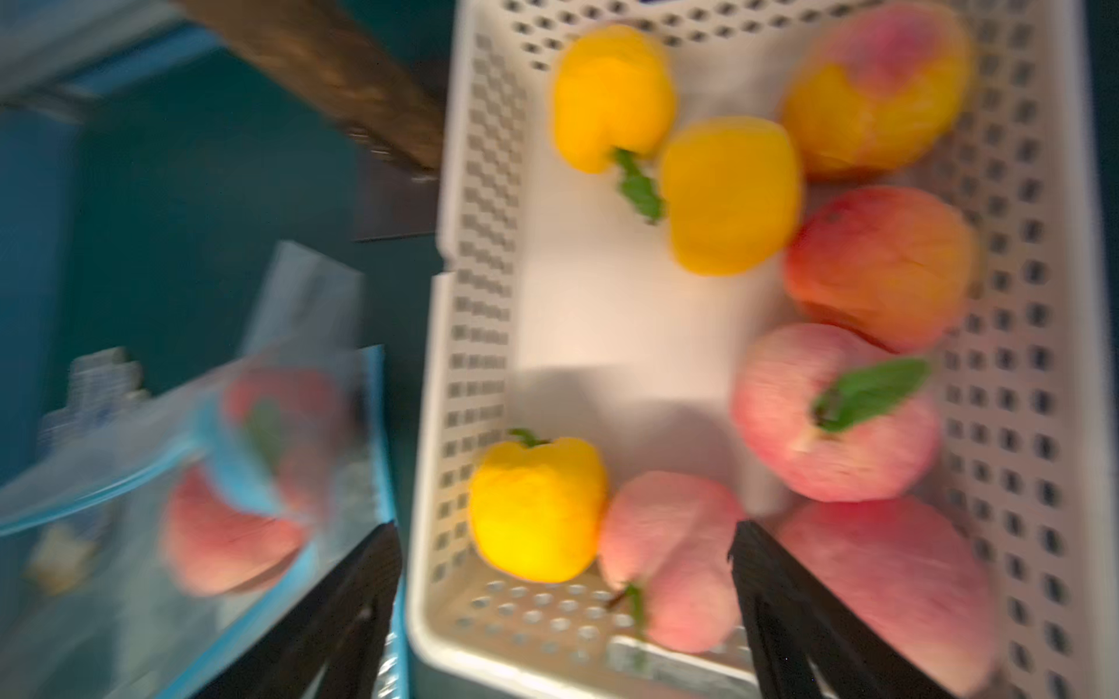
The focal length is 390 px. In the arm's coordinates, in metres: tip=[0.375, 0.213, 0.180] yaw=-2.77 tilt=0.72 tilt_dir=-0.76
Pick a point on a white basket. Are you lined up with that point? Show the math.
White basket: at (478, 302)
Where the gripper would land if lowered vertically: (639, 475)
Error right in the picture ≈ -0.090 m
Error up in the picture ≈ 0.089 m
Picture right, in the arm's axes = (cos(yaw), sin(yaw)) = (cos(-2.77), sin(-2.77)) = (-0.932, -0.363)
Picture up, in the arm's axes = (-sin(yaw), cos(yaw)) = (0.363, -0.932)
Move = error right × picture right + error up × picture up = -0.090 × (-0.932, -0.363) + 0.089 × (0.363, -0.932) = (0.116, -0.050) m
New position = tip + move = (0.375, 0.213) + (0.116, -0.050) = (0.491, 0.163) m
Length of the move = √(0.116² + (-0.050)²) = 0.126 m
Lined up (within 0.02 m)? 0.126 ≥ 0.02, so no
